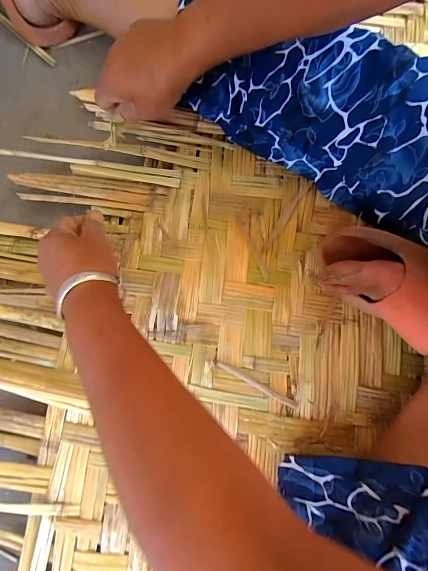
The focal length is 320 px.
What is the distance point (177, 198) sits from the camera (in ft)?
1.245

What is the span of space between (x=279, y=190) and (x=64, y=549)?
43.8 centimetres

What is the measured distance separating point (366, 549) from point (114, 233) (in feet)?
1.202

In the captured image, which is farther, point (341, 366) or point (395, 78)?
point (341, 366)

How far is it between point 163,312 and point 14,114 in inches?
13.50

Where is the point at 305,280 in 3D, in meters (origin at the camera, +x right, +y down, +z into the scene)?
(0.104, -0.007, 0.384)

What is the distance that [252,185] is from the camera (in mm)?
394

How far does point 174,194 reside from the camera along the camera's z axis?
1.244 feet

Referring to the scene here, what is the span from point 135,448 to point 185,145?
35.1cm

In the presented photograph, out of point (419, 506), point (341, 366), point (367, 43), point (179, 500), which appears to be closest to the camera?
point (179, 500)

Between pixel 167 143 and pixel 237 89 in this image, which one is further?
pixel 167 143

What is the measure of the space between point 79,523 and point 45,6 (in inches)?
23.85

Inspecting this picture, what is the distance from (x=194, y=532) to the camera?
144 mm

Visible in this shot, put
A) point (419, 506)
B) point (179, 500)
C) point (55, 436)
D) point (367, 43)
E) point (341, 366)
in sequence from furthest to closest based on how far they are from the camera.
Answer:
point (341, 366), point (55, 436), point (367, 43), point (419, 506), point (179, 500)

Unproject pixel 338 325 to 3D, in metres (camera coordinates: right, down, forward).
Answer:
(0.139, 0.044, 0.385)

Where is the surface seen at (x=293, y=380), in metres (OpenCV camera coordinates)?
(0.083, 0.101, 0.361)

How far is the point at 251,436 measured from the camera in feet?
1.131

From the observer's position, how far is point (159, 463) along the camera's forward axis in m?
0.161

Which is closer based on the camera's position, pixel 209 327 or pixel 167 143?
pixel 209 327

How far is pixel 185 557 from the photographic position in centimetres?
14.0

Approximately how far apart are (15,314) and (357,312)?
380 mm

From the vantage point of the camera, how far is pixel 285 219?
1.269 ft

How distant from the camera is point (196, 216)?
378 millimetres
